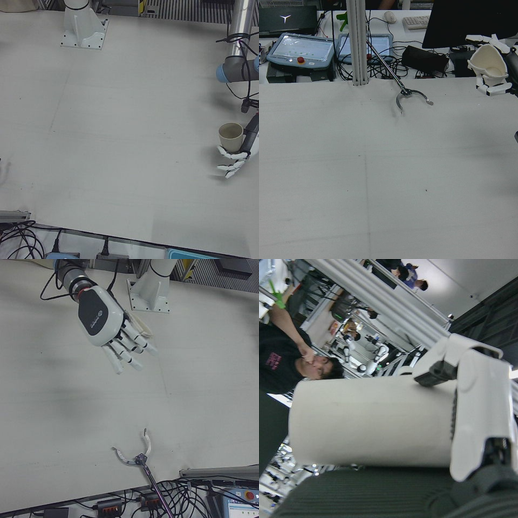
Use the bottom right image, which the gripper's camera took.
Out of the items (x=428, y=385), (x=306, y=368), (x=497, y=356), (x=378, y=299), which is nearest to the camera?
(x=497, y=356)

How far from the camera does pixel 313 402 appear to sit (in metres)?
0.144

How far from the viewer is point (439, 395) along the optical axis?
0.466ft

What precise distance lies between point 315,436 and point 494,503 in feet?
0.320

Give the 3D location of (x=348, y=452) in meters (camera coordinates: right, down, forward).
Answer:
(-0.022, 0.036, 0.141)

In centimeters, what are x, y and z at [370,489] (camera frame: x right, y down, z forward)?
(-0.8, 4.4, 10.9)

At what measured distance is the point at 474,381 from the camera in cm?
10.1

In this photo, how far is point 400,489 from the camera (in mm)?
111

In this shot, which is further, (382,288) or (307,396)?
(382,288)

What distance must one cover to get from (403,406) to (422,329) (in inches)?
19.47

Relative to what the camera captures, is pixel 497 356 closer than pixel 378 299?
Yes

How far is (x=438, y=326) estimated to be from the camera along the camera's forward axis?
0.620 m

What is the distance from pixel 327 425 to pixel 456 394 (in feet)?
0.237

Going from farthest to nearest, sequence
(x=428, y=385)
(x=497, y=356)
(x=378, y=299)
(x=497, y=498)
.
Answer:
(x=378, y=299) > (x=428, y=385) > (x=497, y=356) > (x=497, y=498)

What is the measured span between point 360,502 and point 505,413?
0.066 metres

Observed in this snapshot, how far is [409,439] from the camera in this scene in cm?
13.4

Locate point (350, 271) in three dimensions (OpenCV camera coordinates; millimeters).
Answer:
(-86, -263, 563)

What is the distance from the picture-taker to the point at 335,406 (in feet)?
0.461

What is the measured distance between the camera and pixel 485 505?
0.078m

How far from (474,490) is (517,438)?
0.217 feet

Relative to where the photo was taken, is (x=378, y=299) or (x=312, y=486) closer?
(x=312, y=486)

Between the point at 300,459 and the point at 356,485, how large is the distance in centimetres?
5.5

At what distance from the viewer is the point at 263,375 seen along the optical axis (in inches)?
54.35
